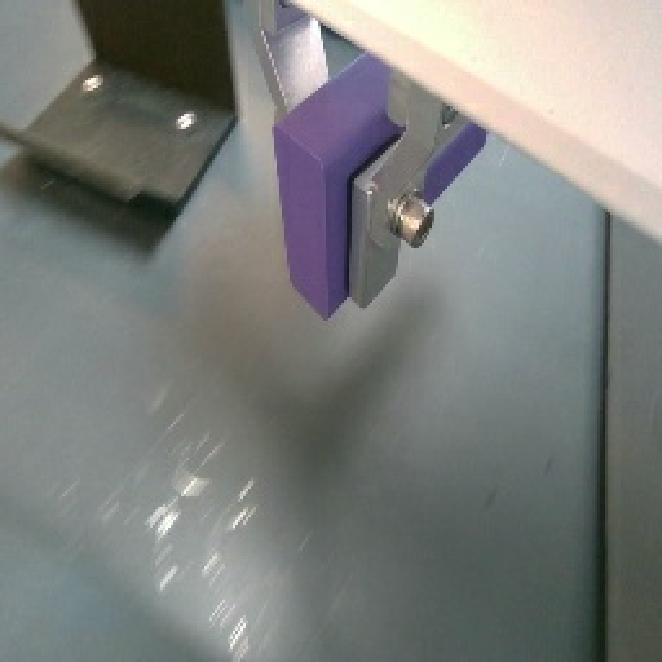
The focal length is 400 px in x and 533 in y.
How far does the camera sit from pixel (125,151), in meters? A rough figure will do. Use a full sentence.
The camera sees pixel (125,151) at a depth of 0.26 m.
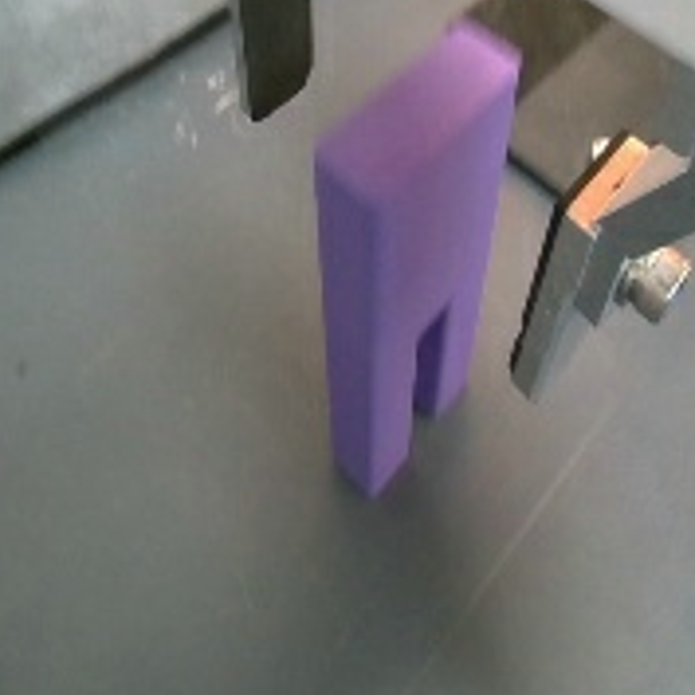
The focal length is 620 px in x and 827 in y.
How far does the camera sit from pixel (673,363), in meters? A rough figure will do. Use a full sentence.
The camera sees pixel (673,363) at a depth of 0.23 m.
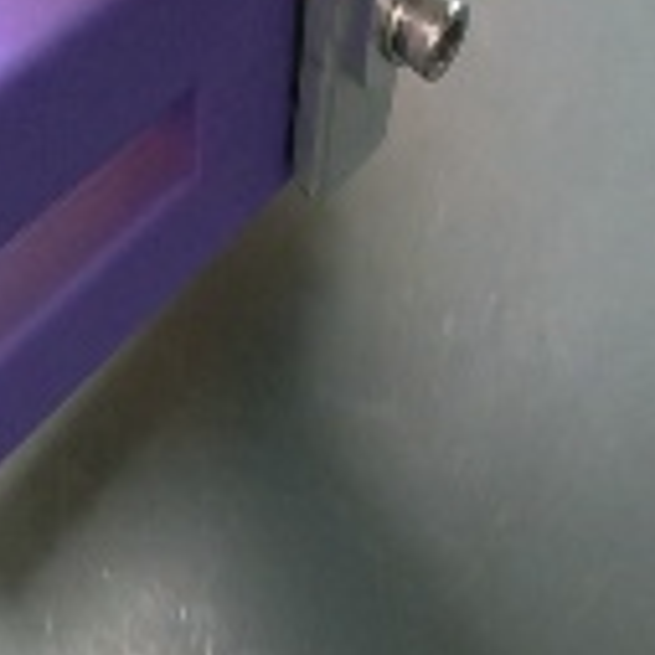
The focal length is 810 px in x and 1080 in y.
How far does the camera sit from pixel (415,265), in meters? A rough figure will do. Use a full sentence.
The camera sees pixel (415,265) at a depth of 0.17 m.
